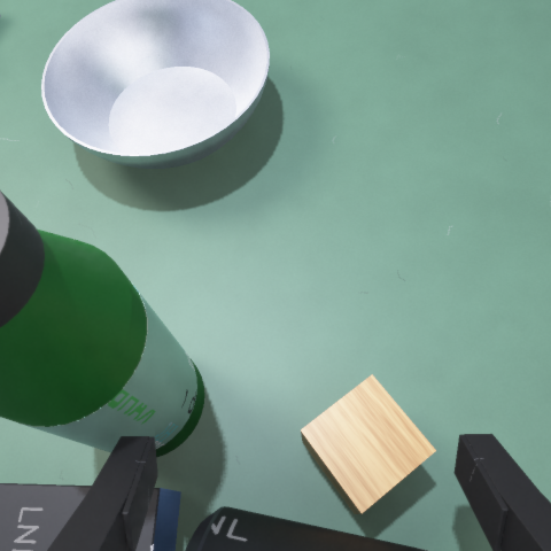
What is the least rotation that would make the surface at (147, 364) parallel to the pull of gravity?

Around 0°

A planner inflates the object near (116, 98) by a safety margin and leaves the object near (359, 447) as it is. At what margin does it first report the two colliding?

Around 12.1 cm

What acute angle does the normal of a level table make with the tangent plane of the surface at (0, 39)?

Around 90°

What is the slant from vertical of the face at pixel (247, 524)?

Around 22°

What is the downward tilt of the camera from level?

Around 64°

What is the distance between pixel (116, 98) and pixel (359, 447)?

Around 22.2 cm

